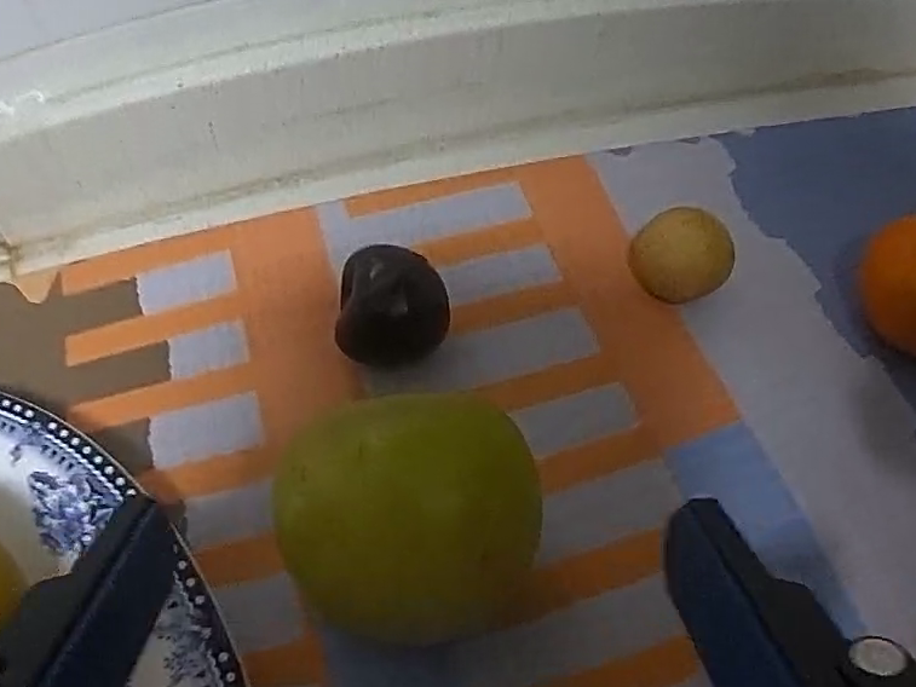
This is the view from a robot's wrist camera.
<question>I'm about to grab the yellow-green fruit located at [410, 500]. How wide is it?
1) 31 mm 2) 100 mm 3) 45 mm 4) 67 mm</question>
<answer>3)</answer>
<question>Between the yellow-green fruit located at [410, 500] and the small yellow fruit located at [679, 254], what's closest to the camera?
1) the yellow-green fruit 2) the small yellow fruit</question>
<answer>1)</answer>
<question>how far is the yellow-green fruit located at [410, 500] from the small yellow fruit located at [679, 254] in real life
1) 201 mm 2) 58 mm 3) 108 mm 4) 375 mm</question>
<answer>3)</answer>
